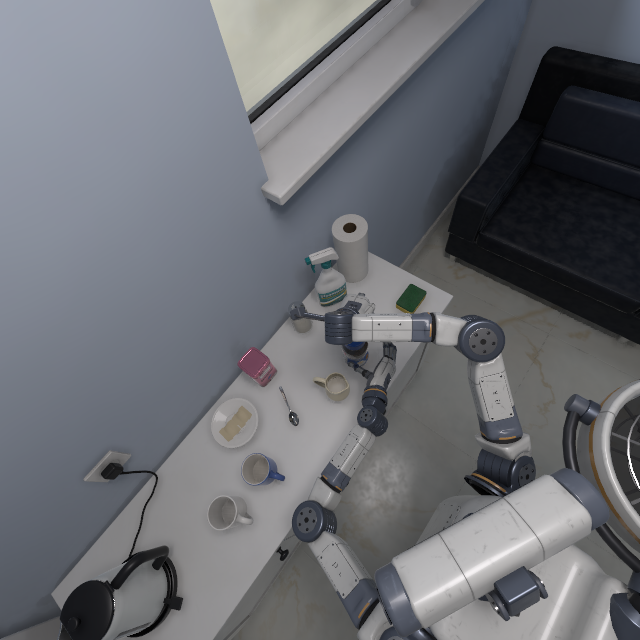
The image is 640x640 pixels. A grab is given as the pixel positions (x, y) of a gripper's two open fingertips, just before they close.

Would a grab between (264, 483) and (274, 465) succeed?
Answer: No

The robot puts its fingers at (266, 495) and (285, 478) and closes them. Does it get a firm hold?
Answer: No

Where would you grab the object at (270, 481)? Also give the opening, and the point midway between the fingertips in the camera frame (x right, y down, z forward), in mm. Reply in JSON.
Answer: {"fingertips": [[261, 487], [276, 461]], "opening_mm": 76, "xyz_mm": [-138, 418, 953]}

